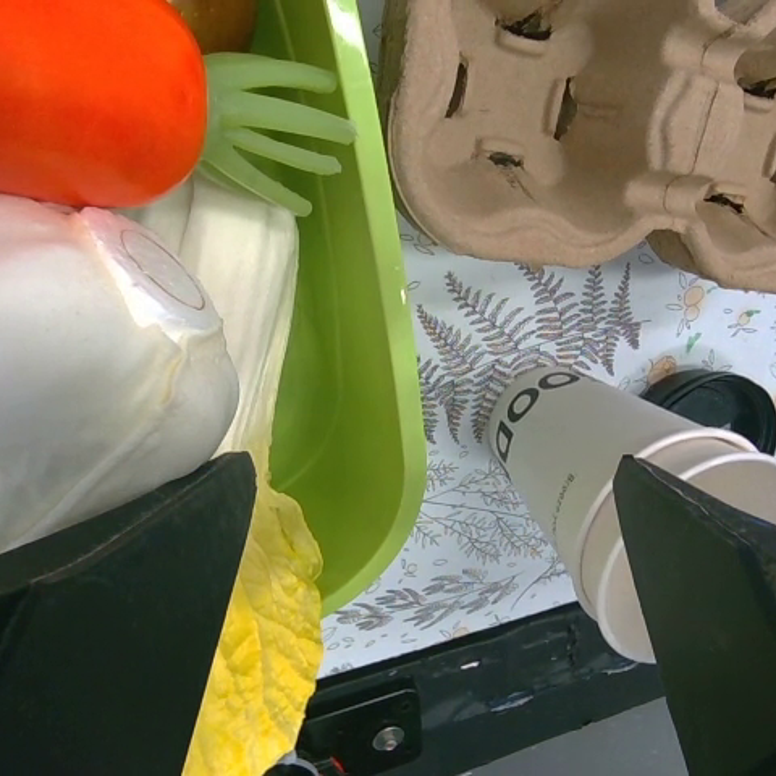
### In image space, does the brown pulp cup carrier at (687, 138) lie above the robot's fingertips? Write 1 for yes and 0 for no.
1.

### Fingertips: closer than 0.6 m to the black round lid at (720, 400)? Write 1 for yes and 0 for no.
1

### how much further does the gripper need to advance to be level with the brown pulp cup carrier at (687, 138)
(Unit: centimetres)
12.3 cm or so.

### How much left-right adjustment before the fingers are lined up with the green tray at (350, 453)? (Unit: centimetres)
3.6 cm to the left, more or less.

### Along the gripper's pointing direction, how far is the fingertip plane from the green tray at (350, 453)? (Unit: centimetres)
Roughly 6.7 cm ahead of the tips.

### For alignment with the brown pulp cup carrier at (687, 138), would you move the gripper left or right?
The brown pulp cup carrier at (687, 138)? right.

